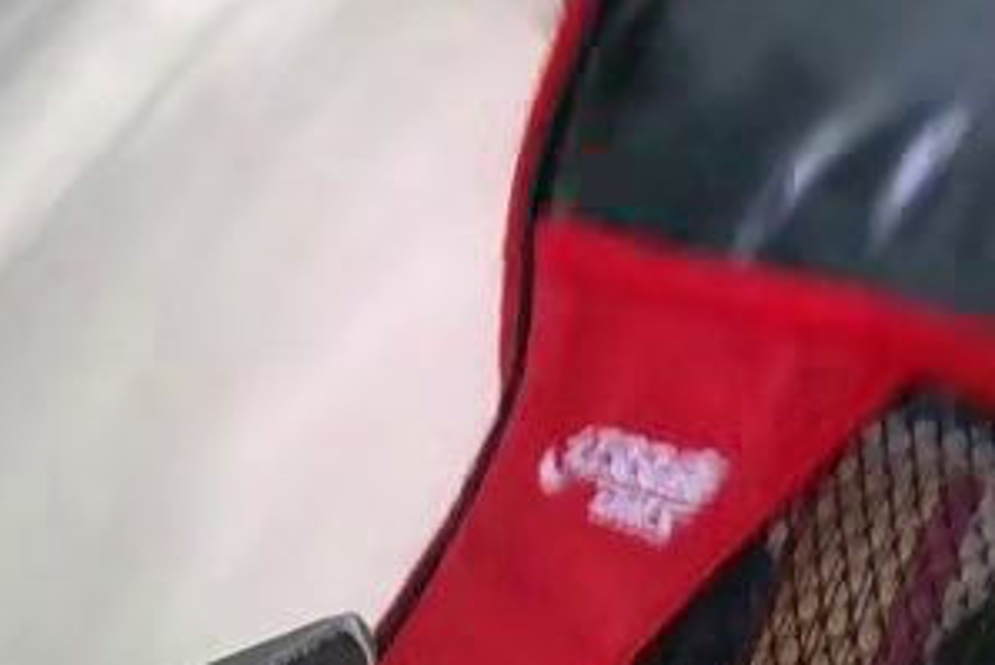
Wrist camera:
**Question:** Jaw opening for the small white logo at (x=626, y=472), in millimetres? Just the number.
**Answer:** 13

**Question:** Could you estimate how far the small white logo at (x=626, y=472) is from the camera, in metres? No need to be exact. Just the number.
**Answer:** 0.19

